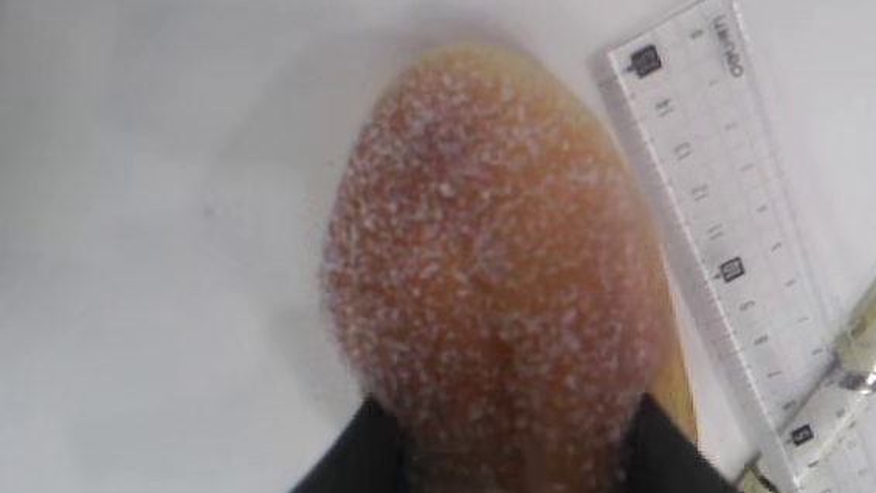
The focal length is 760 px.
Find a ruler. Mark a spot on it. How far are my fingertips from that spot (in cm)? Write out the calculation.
Where the fingertips would meet: at (511, 444), depth ≈ 12.0 cm
Ruler: at (679, 93), depth ≈ 14.8 cm
Forward = object depth - fingertip depth = 14.8 - 12.0 = 2.8 cm
Right of the fingertips ≈ 3.3 cm
Down from the fingertips ≈ -6.1 cm
Distance = sqrt(forward^2 + right^2 + down^2) = sqrt(2.8^2 + 3.3^2 + (-6.1)^2) = 7.5 cm
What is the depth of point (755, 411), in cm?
18.5
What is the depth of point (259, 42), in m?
0.126
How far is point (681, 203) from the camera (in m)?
0.158
